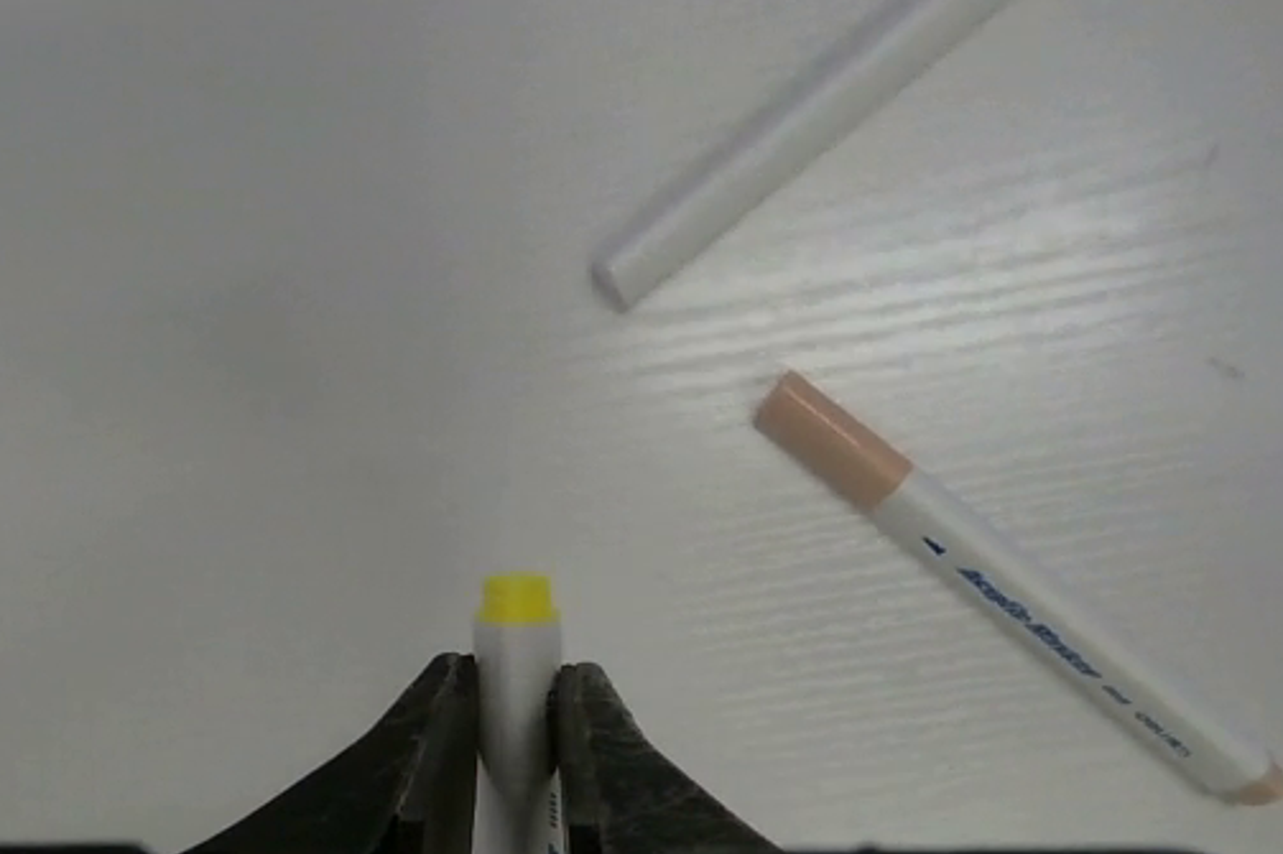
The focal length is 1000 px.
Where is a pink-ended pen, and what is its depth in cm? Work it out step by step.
Location: (1047, 618)
Edge pixels: (771, 394), (1270, 799)
Size in the image = sqrt((1270 - 771)^2 + (799 - 394)^2) = 643 px
Real size: about 12.1 cm
Distance from the camera = focal length * real size / size in the image = 1000 * 12.1 / 643 = 18.8 cm
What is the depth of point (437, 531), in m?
0.203
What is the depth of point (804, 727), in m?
0.197
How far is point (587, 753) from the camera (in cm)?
10.3
